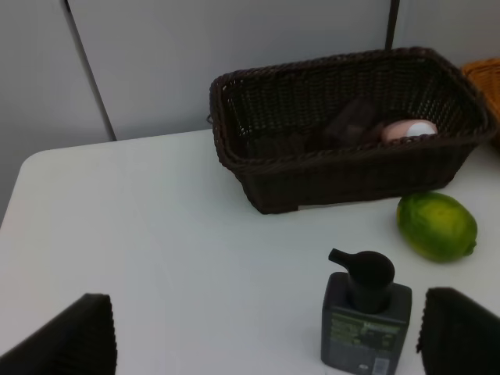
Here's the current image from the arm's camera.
Operator: If you slide a card upward over the picture from the bottom, which of the lime or the dark bottle at (367, 308) disappears later?
Robot: the lime
Operator: Do you agree or disagree: the gripper isn't to the left of the lime in the wrist camera image.
Robot: disagree
Operator: In the camera image, does the dark bottle at (367, 308) fail to be on the gripper's right?
Robot: no
Operator: If the lime slid straight away from the gripper, which way would it move across this image, right or left?
Robot: right
